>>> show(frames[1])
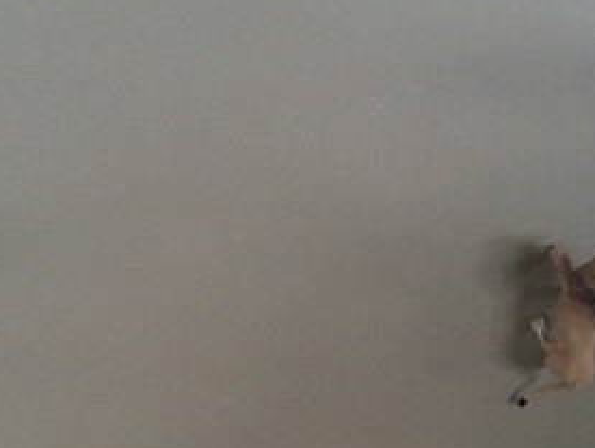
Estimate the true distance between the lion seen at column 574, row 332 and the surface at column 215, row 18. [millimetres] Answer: 270 mm
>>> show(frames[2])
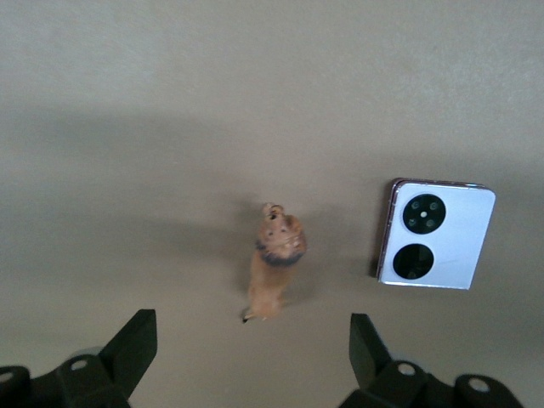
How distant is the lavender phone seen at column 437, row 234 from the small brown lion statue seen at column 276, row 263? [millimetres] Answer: 129 mm
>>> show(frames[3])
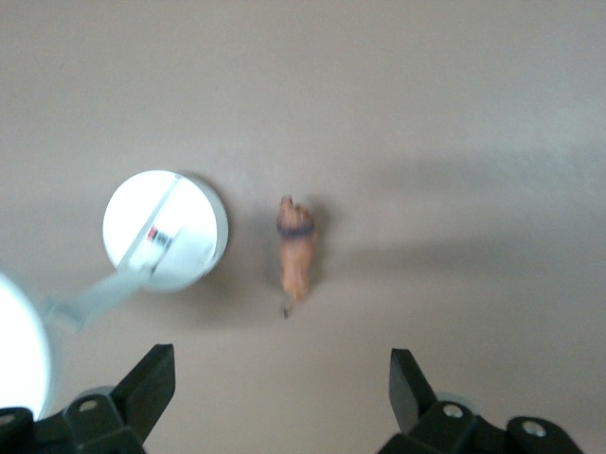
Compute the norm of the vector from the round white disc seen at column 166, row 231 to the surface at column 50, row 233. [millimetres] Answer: 152 mm
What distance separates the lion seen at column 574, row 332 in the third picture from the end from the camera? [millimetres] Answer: 482 mm
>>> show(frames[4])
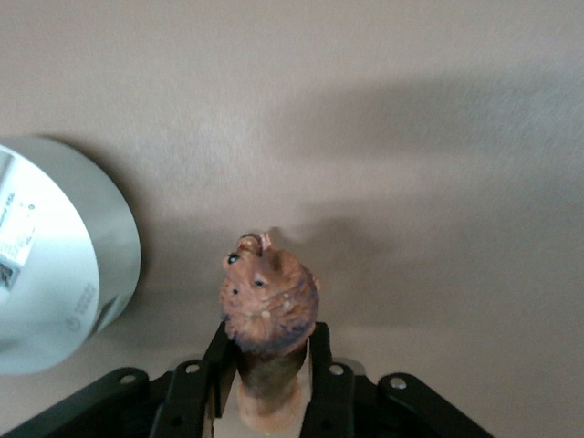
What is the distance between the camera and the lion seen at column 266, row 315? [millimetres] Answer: 107 mm
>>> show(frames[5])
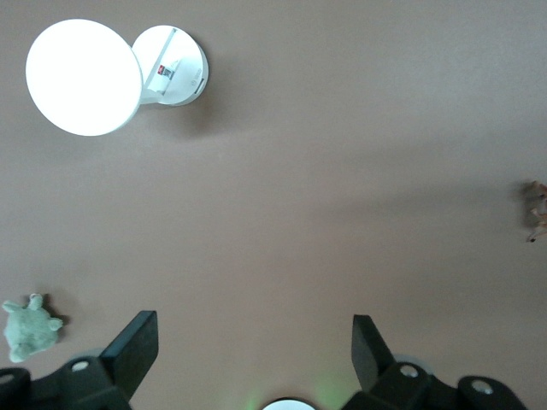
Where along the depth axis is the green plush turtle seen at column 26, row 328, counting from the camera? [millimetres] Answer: 622 mm
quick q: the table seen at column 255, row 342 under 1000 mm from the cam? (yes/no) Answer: yes
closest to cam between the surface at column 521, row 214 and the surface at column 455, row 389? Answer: the surface at column 455, row 389
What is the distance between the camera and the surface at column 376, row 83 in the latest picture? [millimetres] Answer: 549 mm
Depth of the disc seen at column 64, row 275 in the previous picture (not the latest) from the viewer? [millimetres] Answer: 161 mm
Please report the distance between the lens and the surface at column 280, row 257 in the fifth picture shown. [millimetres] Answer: 623 mm
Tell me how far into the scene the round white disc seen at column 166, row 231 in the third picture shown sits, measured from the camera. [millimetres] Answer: 366 mm
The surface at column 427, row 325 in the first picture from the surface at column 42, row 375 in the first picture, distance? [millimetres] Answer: 242 mm
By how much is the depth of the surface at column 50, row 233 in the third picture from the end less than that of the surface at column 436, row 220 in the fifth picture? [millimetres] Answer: 192 mm
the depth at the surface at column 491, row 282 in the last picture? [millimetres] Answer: 624 mm
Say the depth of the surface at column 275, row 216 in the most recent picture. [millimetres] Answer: 605 mm
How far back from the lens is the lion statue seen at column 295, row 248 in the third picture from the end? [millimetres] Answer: 323 mm
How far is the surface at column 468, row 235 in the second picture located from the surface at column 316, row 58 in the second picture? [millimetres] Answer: 171 mm
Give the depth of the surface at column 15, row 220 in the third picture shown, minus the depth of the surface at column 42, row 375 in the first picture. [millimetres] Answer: -109 mm
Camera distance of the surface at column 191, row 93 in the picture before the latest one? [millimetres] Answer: 170 mm
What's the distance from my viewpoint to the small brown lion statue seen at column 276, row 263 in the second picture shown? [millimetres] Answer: 199 mm
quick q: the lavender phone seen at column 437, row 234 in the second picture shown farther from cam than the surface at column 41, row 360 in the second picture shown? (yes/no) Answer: no
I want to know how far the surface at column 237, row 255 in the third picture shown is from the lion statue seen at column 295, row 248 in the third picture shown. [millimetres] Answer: 95 mm
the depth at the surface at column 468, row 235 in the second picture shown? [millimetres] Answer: 244 mm
